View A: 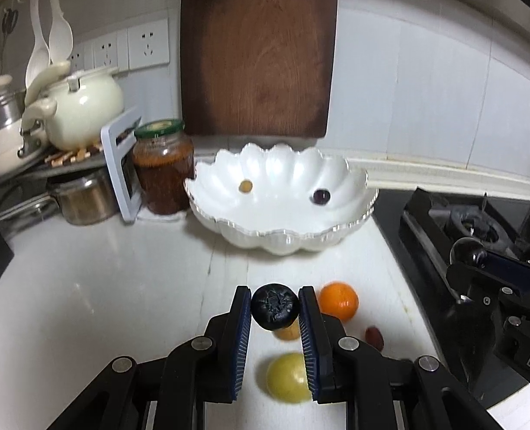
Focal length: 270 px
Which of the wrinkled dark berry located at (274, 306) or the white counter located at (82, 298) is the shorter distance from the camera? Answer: the wrinkled dark berry
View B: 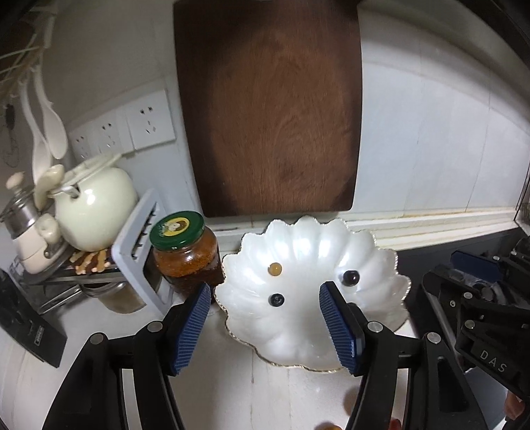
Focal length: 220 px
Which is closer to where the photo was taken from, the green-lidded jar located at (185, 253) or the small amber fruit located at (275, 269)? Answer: the green-lidded jar
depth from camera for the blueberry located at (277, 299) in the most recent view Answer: 0.317 m
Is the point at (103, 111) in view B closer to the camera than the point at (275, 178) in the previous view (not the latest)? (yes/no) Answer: yes
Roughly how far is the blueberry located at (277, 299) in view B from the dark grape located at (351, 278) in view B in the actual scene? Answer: 0.129 m
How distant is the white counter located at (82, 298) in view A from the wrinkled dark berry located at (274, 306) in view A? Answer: 0.306 m
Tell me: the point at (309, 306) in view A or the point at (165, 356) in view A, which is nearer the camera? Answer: the point at (309, 306) in view A
